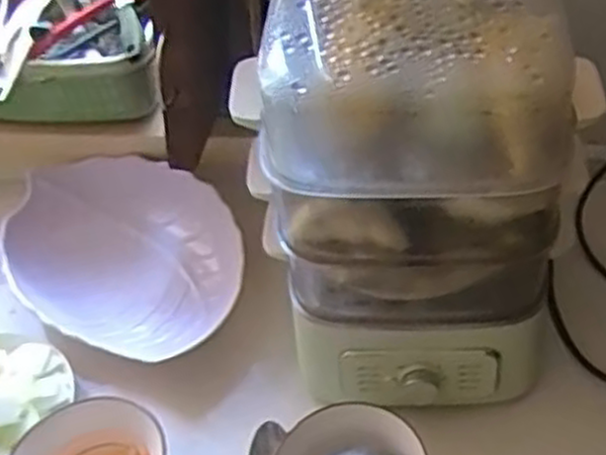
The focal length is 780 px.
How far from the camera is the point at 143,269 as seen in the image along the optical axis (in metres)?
0.85

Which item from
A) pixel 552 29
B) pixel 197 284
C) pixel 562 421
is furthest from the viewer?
pixel 197 284

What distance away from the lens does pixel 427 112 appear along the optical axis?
18.94 inches

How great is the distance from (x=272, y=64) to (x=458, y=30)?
12.6 cm

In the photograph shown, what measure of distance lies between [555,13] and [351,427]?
352 millimetres

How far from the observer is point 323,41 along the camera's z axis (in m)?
0.52

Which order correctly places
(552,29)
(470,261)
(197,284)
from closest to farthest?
(552,29)
(470,261)
(197,284)

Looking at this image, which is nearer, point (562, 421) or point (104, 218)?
point (562, 421)

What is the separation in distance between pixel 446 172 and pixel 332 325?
7.45 inches

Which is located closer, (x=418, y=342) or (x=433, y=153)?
(x=433, y=153)

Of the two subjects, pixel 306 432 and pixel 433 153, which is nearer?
pixel 433 153

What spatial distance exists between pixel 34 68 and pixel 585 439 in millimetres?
626

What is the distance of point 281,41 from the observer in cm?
52.0

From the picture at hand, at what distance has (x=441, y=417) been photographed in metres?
0.67

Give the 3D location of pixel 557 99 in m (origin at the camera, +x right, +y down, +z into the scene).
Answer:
(0.162, -0.082, 0.479)

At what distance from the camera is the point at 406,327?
63.3cm

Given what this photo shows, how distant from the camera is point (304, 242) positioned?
0.60 meters

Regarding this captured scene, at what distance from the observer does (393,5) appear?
527mm

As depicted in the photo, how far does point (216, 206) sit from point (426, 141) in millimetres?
356

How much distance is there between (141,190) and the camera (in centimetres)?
84.2

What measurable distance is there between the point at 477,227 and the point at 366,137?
0.393 ft

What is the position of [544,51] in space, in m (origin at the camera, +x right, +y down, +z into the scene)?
(0.155, -0.113, 0.485)

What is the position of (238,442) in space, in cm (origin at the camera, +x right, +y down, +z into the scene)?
(-5.5, 18.9, 69.4)
